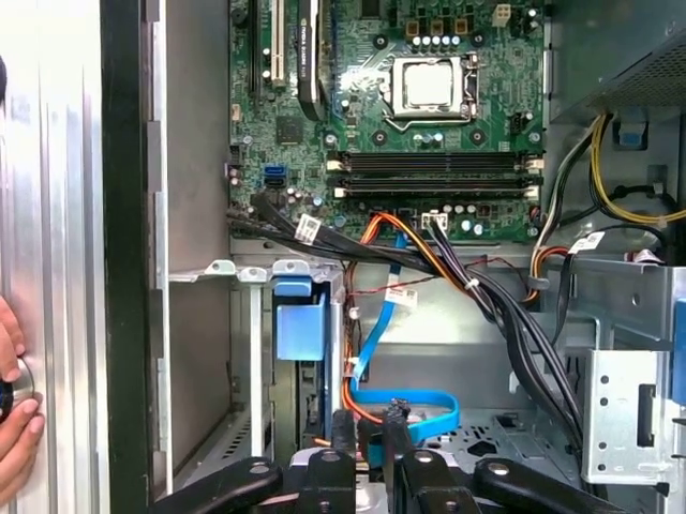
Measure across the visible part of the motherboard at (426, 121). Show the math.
True span ≈ 24.0 cm
Edges: (230, 121), (541, 121)
Span in the image = 541 - 230 = 311 px
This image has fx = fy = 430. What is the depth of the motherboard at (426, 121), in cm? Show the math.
Distance = focal length · true span / span in the image = 430 · 24.0 / 311 = 33.2 cm
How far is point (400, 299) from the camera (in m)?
0.30
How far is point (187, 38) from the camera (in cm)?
26.6
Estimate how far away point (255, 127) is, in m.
0.34
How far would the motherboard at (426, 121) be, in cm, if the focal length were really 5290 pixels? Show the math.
Distance = focal length · true span / span in the image = 5290 · 24.0 / 311 = 408.2 cm
